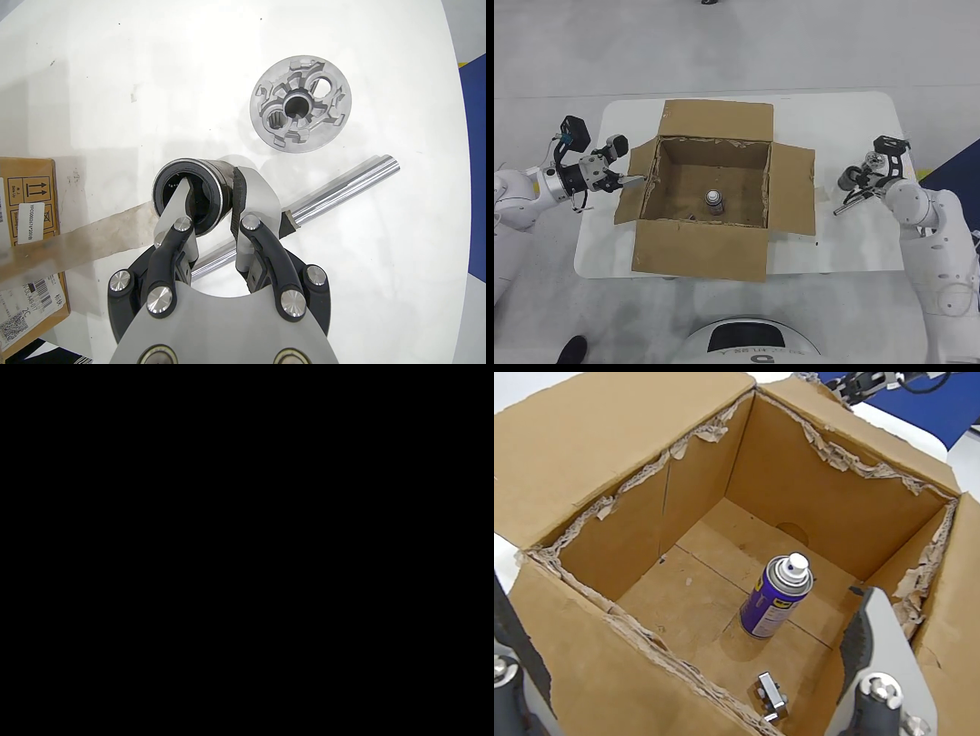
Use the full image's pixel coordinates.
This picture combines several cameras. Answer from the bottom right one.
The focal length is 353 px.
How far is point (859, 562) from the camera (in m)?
0.428
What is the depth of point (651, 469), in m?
0.281
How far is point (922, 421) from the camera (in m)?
1.032
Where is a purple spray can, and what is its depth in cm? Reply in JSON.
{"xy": [776, 603], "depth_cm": 32.0}
